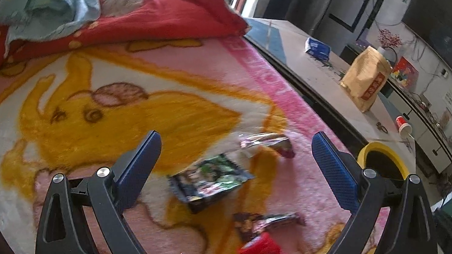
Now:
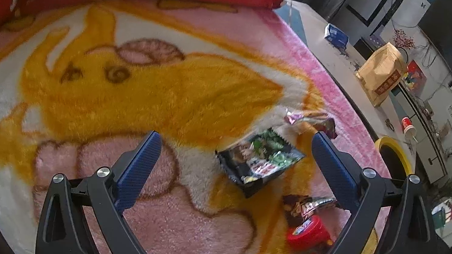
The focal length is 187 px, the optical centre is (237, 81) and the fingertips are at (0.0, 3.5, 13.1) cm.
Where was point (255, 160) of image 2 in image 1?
[203, 182]
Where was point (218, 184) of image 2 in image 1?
[173, 202]
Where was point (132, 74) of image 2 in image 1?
[104, 115]
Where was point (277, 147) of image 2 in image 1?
[227, 170]
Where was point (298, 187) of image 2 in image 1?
[252, 205]
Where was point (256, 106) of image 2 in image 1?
[211, 135]
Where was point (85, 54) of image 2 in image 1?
[68, 99]
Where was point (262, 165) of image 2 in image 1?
[209, 187]
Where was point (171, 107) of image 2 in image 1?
[135, 141]
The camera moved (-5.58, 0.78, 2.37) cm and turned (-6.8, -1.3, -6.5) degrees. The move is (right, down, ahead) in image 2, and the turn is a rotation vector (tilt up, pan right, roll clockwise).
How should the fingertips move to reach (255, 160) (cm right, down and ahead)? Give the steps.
Same point in image 1: (203, 182)
Lens distortion: too large to triangulate
Estimated depth ≈ 15.2 cm
Right of the camera ≈ 1.6 cm
Down from the camera ≈ 6.8 cm
From the fingertips = (right, down, depth) - fingertips = (1.6, 6.8, 15.2) - (0.0, 3.5, 13.1) = (1.6, 3.3, 2.1) cm
Between the fingers? no
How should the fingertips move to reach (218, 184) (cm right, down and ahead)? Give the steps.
Same point in image 1: (173, 202)
Lens distortion: too large to triangulate
Estimated depth ≈ 13.7 cm
Right of the camera ≈ -1.5 cm
Down from the camera ≈ 8.5 cm
From the fingertips = (right, down, depth) - fingertips = (-1.5, 8.5, 13.7) - (0.0, 3.5, 13.1) = (-1.5, 5.0, 0.6) cm
Between the fingers? no
